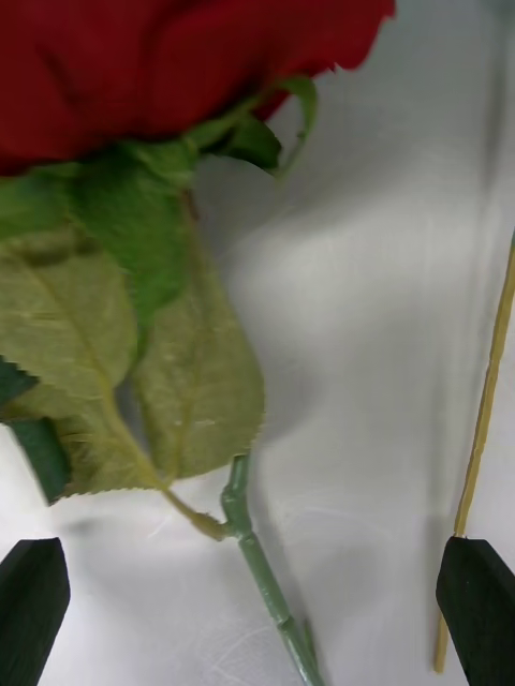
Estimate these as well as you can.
1. Please give distance of pixel (325, 406) from pixel (349, 280). (Unit: centimeters)
Around 3.4 centimetres, point to point.
2. How far is pixel (275, 203) from me, looking through this camera (centimeters)?
Looks like 10.2 centimetres.
3. Estimate the distance between the camera and pixel (355, 213). (Unit: centimeters)
10.4 centimetres or so.
4. What is the distance between the camera and pixel (351, 578) (centimeters)?
About 12.3 centimetres from the camera.
5. Give me the range from the camera to pixel (473, 258). (Unit: centimeters)
Pixel (473, 258) sits about 10.8 centimetres away.
6. Compute the depth of pixel (349, 280) in camera coordinates. (Unit: centimeters)
Close to 10.7 centimetres.
7. In this picture, how far from the camera is pixel (276, 551) (centimeters)?
That's 12.0 centimetres.
8. what is distance of pixel (325, 406) to the camera
(Unit: centimeters)
11.3 centimetres from the camera.
